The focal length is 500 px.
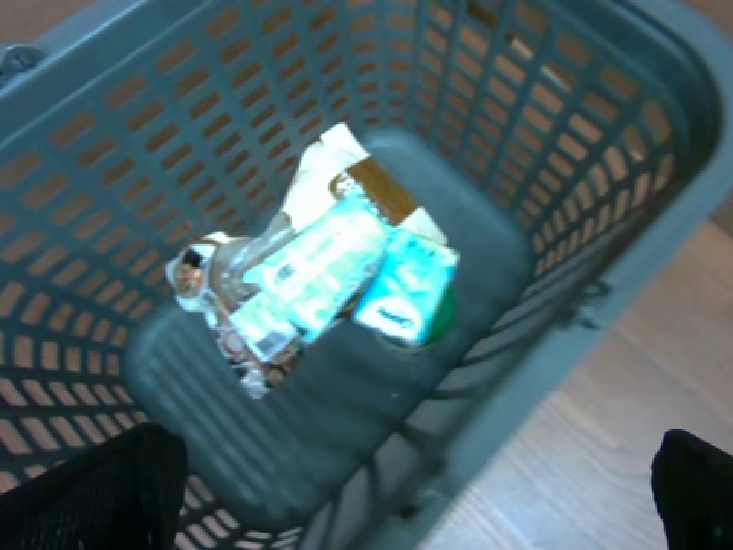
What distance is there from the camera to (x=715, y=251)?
1.617 feet

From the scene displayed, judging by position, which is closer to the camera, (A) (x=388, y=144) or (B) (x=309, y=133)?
(B) (x=309, y=133)

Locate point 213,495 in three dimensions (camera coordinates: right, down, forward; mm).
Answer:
(-121, 176, 407)

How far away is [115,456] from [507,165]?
395mm

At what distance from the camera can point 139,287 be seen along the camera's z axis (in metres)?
0.43

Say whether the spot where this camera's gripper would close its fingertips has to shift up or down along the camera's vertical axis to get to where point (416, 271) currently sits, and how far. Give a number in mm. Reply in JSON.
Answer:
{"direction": "up", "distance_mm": 37}

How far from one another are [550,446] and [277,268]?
295 millimetres

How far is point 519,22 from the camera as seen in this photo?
0.31 m

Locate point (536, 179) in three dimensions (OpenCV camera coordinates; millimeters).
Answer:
(143, -80, 404)

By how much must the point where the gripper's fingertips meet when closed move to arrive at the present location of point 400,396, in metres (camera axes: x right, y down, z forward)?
(0.023, 0.073, 0.343)

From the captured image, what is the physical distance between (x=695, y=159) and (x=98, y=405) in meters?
0.42

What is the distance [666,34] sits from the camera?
24.1 centimetres

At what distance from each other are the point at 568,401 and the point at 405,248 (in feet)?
0.77

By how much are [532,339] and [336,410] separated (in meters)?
0.26

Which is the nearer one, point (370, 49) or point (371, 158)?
point (370, 49)

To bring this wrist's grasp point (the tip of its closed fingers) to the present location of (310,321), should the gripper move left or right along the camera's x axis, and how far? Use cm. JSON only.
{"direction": "left", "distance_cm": 5.3}

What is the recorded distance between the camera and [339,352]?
45.5 centimetres

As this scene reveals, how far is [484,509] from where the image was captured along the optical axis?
16.98 inches

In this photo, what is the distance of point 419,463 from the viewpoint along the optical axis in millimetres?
212

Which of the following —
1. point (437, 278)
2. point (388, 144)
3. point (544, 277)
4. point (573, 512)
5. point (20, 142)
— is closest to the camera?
point (20, 142)

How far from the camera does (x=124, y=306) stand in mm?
430

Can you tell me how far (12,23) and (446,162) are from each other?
0.56 metres

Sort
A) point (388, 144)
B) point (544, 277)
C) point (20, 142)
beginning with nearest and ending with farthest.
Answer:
point (20, 142), point (544, 277), point (388, 144)

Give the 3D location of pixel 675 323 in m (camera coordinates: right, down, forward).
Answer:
(0.313, 0.049, 0.472)

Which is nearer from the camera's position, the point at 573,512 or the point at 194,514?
the point at 194,514

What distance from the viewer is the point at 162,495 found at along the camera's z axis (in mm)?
96

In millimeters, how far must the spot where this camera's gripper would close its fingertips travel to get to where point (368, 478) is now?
249
